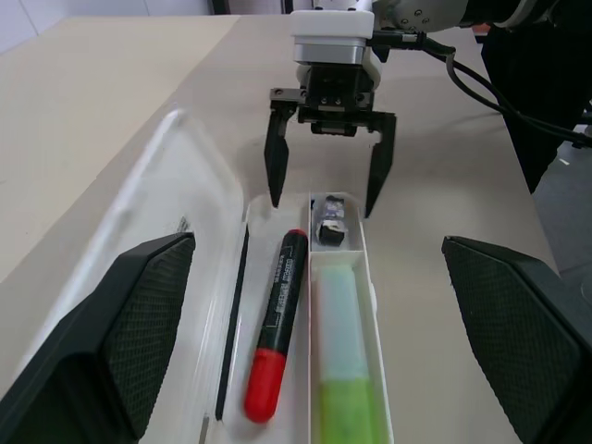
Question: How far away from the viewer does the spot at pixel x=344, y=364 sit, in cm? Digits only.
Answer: 19.4

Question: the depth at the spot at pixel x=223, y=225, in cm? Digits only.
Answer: 25.4

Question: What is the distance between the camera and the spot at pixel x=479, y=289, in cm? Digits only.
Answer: 8.4

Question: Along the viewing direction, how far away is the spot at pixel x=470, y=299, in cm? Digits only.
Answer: 8.8

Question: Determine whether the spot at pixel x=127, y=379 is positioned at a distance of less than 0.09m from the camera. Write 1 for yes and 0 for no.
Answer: 1

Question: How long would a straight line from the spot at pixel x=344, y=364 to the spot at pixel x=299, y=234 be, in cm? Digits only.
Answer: 9.8

